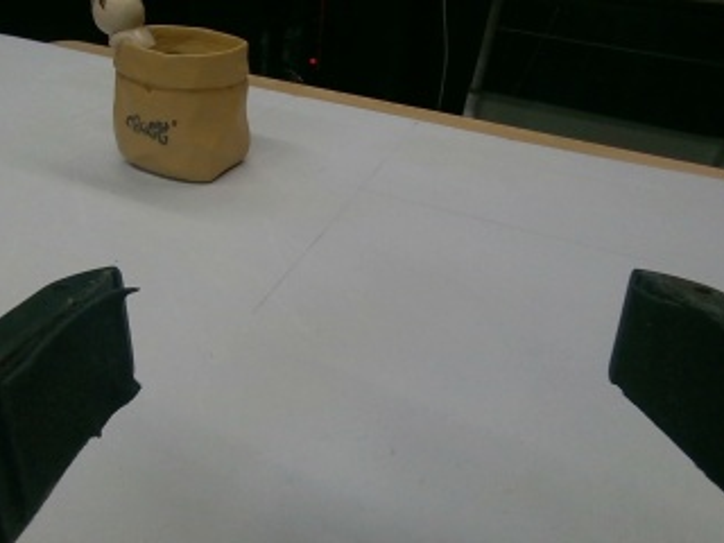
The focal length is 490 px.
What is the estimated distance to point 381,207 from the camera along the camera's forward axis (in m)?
0.301

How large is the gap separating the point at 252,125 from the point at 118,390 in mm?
340

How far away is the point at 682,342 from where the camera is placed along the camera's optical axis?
7.9cm

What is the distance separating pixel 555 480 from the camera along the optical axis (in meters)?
0.164

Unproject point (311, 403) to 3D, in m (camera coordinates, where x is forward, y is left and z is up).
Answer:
(0.176, 0.019, -0.048)

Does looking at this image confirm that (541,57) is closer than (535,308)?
No

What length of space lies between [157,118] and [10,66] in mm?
302

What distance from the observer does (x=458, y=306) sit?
231 millimetres

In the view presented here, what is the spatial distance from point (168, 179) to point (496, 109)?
60.93 inches

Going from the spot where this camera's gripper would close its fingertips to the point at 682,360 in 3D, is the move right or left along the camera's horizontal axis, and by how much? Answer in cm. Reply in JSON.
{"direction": "right", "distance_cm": 4.8}

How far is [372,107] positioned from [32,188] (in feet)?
1.084

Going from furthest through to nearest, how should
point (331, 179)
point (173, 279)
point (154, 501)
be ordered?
point (331, 179) → point (173, 279) → point (154, 501)

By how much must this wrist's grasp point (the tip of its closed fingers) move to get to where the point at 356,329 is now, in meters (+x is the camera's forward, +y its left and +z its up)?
(0.098, 0.004, -0.018)

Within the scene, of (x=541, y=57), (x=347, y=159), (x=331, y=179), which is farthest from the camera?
(x=541, y=57)

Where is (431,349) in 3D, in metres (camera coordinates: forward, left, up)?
(0.206, -0.028, -0.032)

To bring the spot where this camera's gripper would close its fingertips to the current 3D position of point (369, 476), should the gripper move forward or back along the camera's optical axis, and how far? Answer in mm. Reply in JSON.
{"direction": "forward", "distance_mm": 44}

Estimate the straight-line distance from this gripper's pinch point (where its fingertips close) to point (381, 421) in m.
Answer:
0.077

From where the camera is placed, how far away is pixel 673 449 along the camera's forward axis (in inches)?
7.09

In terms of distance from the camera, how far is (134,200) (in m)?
0.277

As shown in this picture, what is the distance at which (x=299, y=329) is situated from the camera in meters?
0.207

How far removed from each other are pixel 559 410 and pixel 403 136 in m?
0.267

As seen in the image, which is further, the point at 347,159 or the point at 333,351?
the point at 347,159

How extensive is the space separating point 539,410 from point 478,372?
0.026 metres

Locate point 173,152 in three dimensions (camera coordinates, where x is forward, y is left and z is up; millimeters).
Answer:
(286, 113, 71)

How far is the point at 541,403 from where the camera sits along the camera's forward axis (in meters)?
0.189

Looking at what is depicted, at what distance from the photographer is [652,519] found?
157 millimetres

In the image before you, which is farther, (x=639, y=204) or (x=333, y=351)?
(x=639, y=204)
